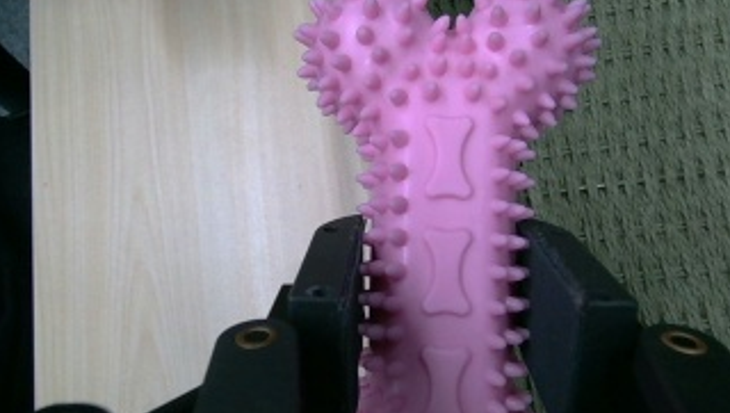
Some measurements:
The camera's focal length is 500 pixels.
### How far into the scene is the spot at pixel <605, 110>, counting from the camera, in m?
0.27

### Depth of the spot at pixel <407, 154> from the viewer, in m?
0.08

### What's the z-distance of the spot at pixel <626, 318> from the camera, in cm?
6

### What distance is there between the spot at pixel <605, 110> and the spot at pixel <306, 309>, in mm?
257

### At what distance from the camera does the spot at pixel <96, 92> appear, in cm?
33

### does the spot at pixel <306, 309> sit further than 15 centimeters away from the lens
No

